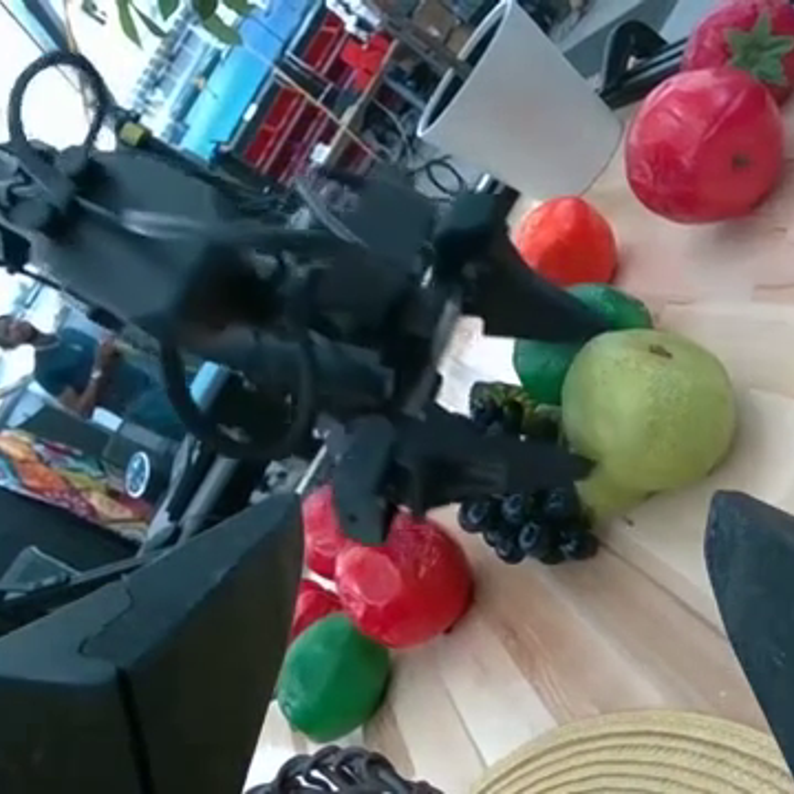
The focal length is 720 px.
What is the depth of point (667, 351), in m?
0.308
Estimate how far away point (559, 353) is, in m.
0.399
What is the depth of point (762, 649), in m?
0.091
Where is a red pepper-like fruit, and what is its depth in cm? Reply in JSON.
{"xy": [404, 576], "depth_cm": 41.4}
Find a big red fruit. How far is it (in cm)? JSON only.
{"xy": [704, 146], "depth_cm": 36.1}
